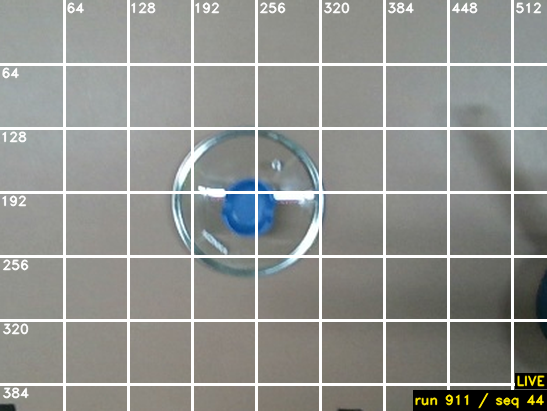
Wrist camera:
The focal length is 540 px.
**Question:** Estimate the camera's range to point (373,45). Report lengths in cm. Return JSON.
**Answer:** {"answer_cm": 63.0}

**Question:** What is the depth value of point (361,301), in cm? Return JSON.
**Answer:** {"answer_cm": 65.3}

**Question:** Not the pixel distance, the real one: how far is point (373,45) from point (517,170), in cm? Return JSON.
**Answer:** {"answer_cm": 21.8}

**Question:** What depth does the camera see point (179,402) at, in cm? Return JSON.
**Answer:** {"answer_cm": 64.2}

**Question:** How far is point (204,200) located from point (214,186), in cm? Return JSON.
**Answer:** {"answer_cm": 2.0}

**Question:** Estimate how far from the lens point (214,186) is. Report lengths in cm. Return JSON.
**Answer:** {"answer_cm": 62.5}

